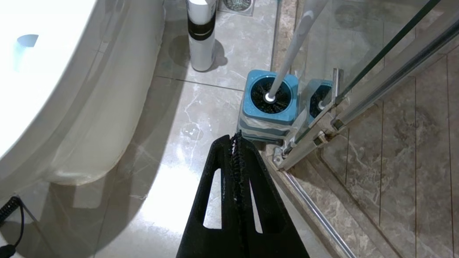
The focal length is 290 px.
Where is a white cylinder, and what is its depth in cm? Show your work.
Pixel: (199, 32)
Opposite edges: (189, 35), (214, 35)
Span in the image = 214 − 189 = 25 px
Physical span ≈ 5.4 cm
Depth = focal length × physical span / span in the image = 290 × 5.4 / 25 = 62.6 cm
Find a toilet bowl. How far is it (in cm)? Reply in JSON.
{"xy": [37, 66], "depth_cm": 29.6}
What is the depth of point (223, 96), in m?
0.712
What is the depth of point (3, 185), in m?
0.311
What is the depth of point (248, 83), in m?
0.538
